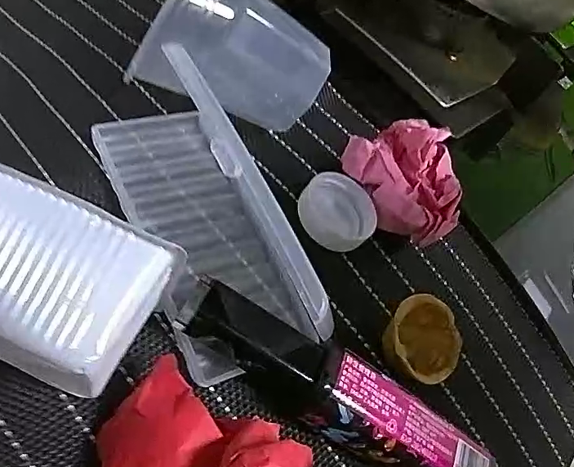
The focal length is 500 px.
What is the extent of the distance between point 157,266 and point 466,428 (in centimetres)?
14.9

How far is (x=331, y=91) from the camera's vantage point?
10.58 inches

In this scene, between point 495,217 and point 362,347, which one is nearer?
point 362,347

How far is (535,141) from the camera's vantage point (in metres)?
0.343

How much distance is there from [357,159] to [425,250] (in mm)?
55

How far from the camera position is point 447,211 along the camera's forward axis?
0.207 meters

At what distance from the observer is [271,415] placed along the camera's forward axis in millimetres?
157

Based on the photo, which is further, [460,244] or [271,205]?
[460,244]

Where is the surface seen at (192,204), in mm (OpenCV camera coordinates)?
(-35, -11, 185)

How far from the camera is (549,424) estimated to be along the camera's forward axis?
215mm

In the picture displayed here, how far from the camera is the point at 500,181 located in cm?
28.6

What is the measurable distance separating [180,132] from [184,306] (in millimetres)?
86

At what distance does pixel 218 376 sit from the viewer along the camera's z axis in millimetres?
154

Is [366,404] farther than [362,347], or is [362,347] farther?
[362,347]

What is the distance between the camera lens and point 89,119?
19.4cm

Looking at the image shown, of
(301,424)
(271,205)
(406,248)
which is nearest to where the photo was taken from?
(271,205)

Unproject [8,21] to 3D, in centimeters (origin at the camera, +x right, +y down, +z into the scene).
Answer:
(-13.1, -11.6, 21.4)

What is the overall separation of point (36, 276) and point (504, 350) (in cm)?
20.6

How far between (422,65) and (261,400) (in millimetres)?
245

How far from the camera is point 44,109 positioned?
18.9 centimetres

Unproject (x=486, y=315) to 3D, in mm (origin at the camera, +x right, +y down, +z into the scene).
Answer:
(98, 34, 228)

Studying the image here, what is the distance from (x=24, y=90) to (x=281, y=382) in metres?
0.160

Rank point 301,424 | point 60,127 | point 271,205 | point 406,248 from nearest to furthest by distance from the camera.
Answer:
1. point 271,205
2. point 301,424
3. point 60,127
4. point 406,248
